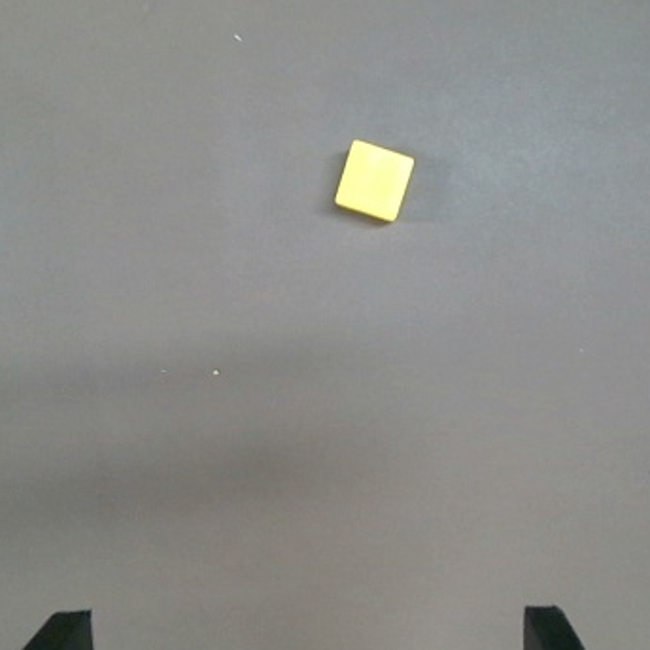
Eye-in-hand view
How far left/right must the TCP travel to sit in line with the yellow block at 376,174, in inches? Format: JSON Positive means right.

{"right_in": 1.1}

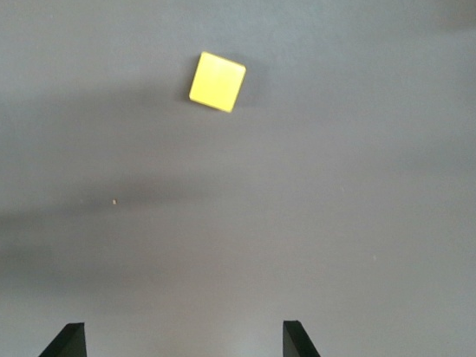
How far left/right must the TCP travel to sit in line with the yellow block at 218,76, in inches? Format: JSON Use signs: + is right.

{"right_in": 1.0}

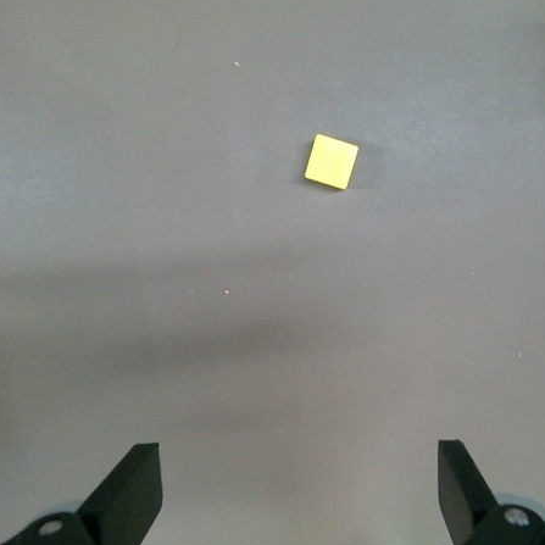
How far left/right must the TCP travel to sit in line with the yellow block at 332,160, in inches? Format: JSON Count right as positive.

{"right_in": 0.6}

